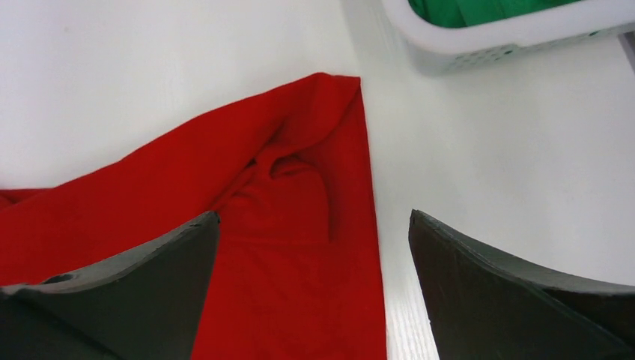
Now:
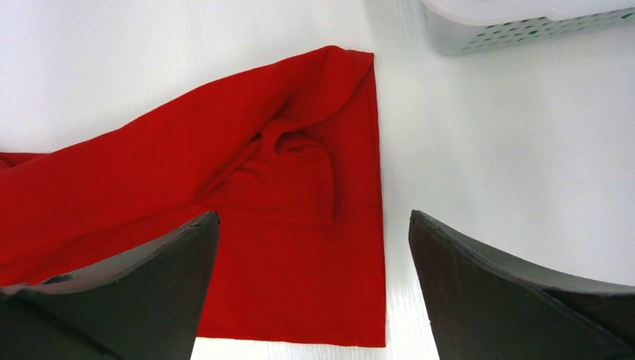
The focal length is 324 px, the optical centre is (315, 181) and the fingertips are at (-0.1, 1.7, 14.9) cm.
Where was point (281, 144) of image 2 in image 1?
[275, 169]
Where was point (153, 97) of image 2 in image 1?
[151, 130]
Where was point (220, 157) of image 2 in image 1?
[217, 184]
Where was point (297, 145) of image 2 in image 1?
[291, 169]
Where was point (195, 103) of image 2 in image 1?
[192, 133]
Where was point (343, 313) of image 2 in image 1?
[345, 332]
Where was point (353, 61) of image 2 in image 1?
[341, 85]
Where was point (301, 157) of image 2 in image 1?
[295, 181]
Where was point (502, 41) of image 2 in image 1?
[480, 61]
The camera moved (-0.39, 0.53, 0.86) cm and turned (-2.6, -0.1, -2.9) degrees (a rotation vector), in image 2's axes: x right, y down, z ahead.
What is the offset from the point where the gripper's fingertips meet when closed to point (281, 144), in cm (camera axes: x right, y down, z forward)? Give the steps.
Match in image 1: (275, 169)
Lens distortion: small
Corrected for the turn = (275, 169) rotated by (2.6, 0.1, 2.9) degrees = (276, 152)
Disparity in y = 152 − 144 = 8 px, too small to triangulate
Depth ≈ 25.2 cm
Right of the camera = (x − centre x) × depth / focal length = (281 − 315) × 25.2 / 324 = -2.6 cm
Down from the camera = (y − centre y) × depth / focal length = (144 − 181) × 25.2 / 324 = -2.9 cm
From the fingertips = (right, down, depth) − fingertips = (-2.6, -2.9, 25.2) − (-0.1, 1.7, 14.9) = (-2.5, -4.6, 10.3) cm
Would the fingertips close on that exact spot? no
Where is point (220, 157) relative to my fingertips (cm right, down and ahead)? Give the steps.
Match in image 1: (217, 184)
Lens distortion: small
Corrected for the turn = (217, 184) rotated by (2.6, 0.1, 2.9) degrees = (218, 164)
Disparity in y = 164 − 157 = 7 px, too small to triangulate
Depth ≈ 25.3 cm
Right of the camera = (x − centre x) × depth / focal length = (220 − 315) × 25.3 / 324 = -7.4 cm
Down from the camera = (y − centre y) × depth / focal length = (157 − 181) × 25.3 / 324 = -1.9 cm
From the fingertips = (right, down, depth) − fingertips = (-7.4, -1.9, 25.3) − (-0.1, 1.7, 14.9) = (-7.3, -3.6, 10.4) cm
Would the fingertips close on that exact spot? no
